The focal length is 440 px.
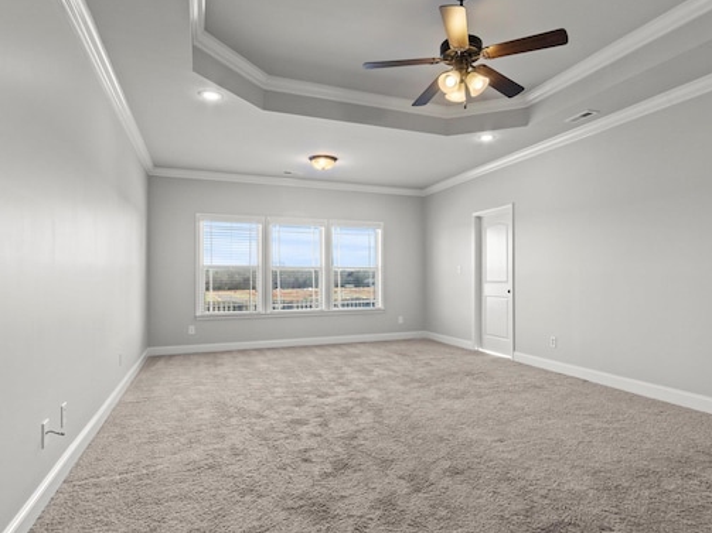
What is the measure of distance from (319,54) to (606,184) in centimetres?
309

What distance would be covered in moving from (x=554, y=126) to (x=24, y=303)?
15.3ft

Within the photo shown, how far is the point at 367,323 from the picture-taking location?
755 centimetres

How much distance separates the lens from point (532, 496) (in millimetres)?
2157

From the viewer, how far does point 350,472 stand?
247cm

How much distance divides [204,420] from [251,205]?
13.6ft

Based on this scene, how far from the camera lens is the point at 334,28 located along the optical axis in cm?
339

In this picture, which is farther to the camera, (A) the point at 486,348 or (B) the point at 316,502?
(A) the point at 486,348

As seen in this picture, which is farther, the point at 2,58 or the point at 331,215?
the point at 331,215

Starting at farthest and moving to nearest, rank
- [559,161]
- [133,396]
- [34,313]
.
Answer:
[559,161] > [133,396] > [34,313]

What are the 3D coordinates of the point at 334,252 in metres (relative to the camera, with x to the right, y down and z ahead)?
(-0.35, -0.24, 7.48)

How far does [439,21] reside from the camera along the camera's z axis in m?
3.29

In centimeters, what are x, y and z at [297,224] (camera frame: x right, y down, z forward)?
(-93, -69, 724)

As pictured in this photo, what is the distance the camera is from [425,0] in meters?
3.03

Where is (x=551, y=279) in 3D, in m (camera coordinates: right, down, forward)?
(2.31, 0.15, 5.13)

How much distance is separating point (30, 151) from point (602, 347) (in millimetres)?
4809

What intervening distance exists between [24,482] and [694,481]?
3271 millimetres

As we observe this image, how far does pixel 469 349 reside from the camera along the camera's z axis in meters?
6.52

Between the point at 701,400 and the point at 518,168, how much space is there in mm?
3313

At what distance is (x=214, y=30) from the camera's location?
342 centimetres

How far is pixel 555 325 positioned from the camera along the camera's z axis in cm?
503

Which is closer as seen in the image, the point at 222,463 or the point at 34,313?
the point at 34,313

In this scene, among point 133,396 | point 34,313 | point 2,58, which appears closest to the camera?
point 2,58
